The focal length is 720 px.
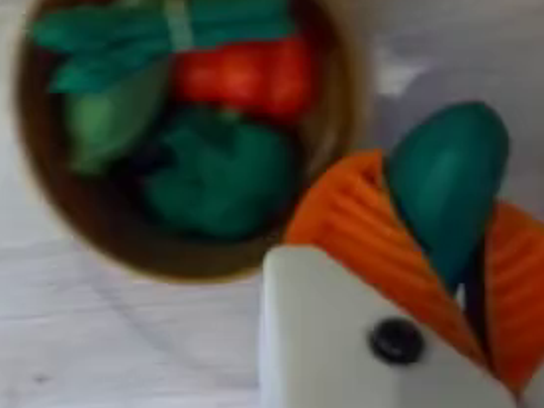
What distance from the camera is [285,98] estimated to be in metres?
0.300

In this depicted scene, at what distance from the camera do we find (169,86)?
1.002 feet

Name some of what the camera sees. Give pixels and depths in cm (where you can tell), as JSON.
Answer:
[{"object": "bucket", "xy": [40, 175], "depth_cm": 27.9}, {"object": "vegetable", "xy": [446, 169]}]

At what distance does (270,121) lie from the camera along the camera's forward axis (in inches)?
11.95

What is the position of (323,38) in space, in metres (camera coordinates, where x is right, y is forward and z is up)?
(0.022, 0.309, 0.071)

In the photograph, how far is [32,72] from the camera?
27.7cm

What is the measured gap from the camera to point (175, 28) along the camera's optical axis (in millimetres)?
265

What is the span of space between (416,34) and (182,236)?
0.145 metres

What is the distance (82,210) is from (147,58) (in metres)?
0.067

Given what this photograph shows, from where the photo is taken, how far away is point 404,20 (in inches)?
13.43

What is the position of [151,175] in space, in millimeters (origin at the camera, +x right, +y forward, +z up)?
(-54, 317, 13)

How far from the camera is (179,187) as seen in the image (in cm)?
30.7

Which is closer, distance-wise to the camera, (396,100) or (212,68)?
(212,68)

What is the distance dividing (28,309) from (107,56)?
0.186 meters

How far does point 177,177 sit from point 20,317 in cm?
15.2

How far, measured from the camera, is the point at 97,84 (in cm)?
27.5

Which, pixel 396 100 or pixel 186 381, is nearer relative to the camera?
pixel 396 100

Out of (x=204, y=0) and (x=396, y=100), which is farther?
(x=396, y=100)
